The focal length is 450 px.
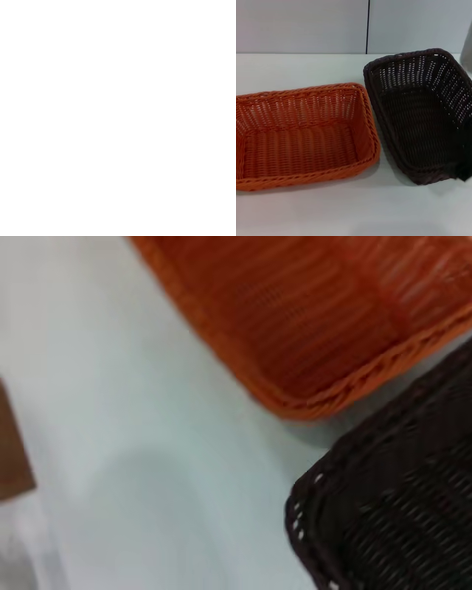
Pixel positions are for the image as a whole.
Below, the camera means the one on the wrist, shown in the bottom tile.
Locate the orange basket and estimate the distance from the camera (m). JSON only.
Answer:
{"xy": [310, 317], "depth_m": 0.354}

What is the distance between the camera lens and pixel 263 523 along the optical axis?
0.333m

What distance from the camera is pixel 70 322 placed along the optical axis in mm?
372

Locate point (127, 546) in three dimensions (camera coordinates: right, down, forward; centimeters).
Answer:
(-8.3, 9.8, 33.2)

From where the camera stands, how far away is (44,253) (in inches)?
15.39

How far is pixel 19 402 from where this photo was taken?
0.360m

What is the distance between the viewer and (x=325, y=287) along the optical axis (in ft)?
1.178

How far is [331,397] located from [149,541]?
0.572ft

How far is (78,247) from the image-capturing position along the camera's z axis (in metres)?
0.389

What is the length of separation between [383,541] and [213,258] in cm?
25.4

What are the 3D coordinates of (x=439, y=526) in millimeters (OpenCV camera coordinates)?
(139, 79, 317)

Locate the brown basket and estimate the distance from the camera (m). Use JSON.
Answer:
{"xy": [398, 502], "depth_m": 0.323}

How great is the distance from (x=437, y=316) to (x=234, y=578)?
24.9 centimetres

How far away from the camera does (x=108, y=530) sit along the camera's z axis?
0.334 m

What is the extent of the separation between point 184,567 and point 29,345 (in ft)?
0.717

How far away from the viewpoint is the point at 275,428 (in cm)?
34.2
